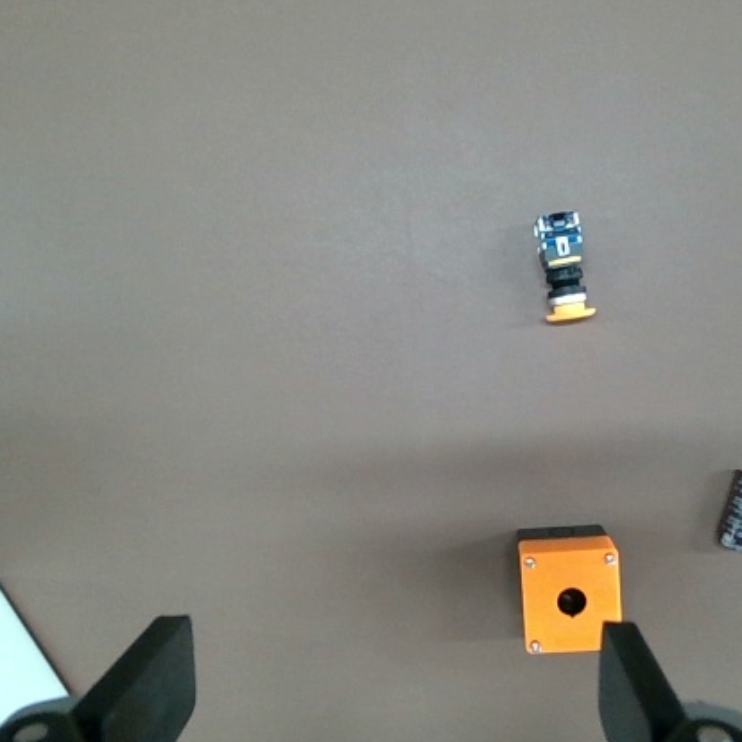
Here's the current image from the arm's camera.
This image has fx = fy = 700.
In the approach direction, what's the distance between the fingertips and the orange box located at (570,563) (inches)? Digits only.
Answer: 13.2
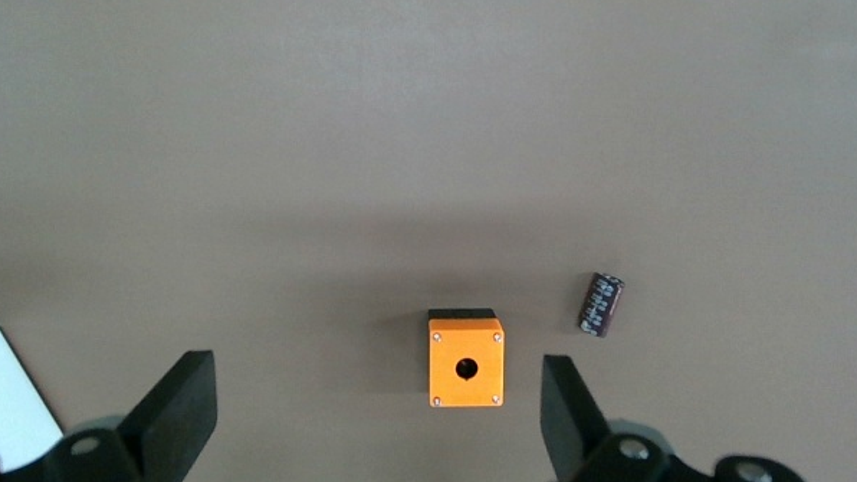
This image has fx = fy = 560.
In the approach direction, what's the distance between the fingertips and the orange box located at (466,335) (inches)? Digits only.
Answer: 14.1
